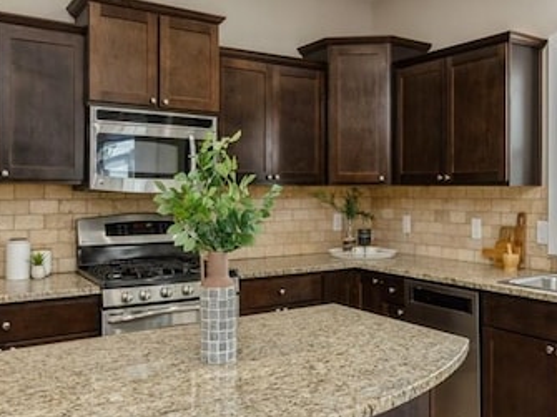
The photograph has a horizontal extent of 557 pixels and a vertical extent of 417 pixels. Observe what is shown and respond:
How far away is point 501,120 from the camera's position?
10.9 feet

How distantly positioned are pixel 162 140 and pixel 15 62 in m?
0.83

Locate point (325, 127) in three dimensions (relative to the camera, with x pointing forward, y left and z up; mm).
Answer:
(4287, -336, 578)

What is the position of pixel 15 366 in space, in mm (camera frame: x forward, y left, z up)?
(1820, 716, -434)

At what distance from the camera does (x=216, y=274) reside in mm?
1709

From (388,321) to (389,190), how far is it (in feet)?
8.50

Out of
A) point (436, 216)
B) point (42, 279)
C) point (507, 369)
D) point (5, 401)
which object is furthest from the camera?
point (436, 216)

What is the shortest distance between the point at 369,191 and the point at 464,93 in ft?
4.86

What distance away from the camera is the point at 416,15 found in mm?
4435

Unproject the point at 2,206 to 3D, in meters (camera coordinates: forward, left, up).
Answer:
(3.62, 1.51, 0.02)

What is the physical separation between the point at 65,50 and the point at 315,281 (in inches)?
78.4

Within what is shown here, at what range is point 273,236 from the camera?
14.9 feet

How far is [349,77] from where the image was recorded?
13.7ft

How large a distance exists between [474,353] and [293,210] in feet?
6.26

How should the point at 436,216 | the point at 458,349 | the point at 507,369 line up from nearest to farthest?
the point at 458,349, the point at 507,369, the point at 436,216

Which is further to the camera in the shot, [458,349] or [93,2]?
[93,2]

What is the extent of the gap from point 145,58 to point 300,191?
5.27 feet

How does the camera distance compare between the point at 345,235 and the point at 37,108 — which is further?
the point at 345,235

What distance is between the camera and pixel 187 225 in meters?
1.66

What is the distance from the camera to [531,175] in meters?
3.42

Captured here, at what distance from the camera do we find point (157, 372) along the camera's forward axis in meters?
1.69

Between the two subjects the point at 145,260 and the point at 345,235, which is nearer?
the point at 145,260

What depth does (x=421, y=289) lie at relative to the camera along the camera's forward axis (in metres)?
3.51
